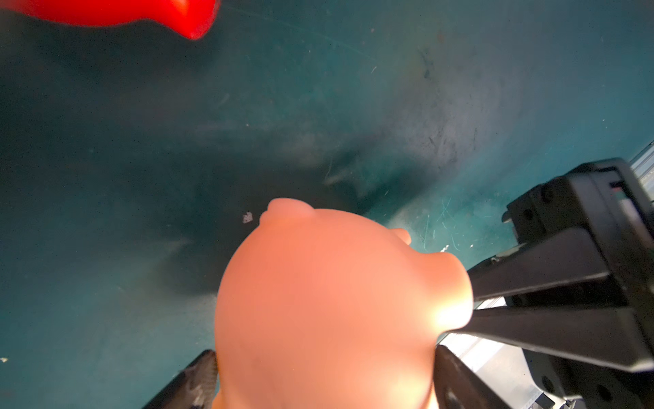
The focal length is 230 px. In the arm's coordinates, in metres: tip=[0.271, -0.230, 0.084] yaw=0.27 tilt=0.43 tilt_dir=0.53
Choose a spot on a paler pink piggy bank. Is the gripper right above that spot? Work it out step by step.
Paler pink piggy bank: pixel (337, 307)
Going straight down, the gripper lands at: (282, 256)
Error right in the picture ≈ -0.001 m
Error up in the picture ≈ 0.026 m, after correcting for the viewing angle (in raw pixels, the point is below the landing spot)
Picture right, in the arm's axes = (cos(yaw), sin(yaw)) = (cos(0.27), sin(0.27)) = (0.964, 0.267)
Picture up, in the arm's axes = (-sin(yaw), cos(yaw)) = (-0.267, 0.964)
Move = error right × picture right + error up × picture up = -0.001 × (0.964, 0.267) + 0.026 × (-0.267, 0.964) = (-0.008, 0.025) m
Goal = tip + move = (0.271, -0.230) + (-0.008, 0.025) = (0.263, -0.205) m
Length of the move = √((-0.008)² + 0.025²) = 0.026 m
Lined up (within 0.02 m)? 0.026 ≥ 0.02, so no
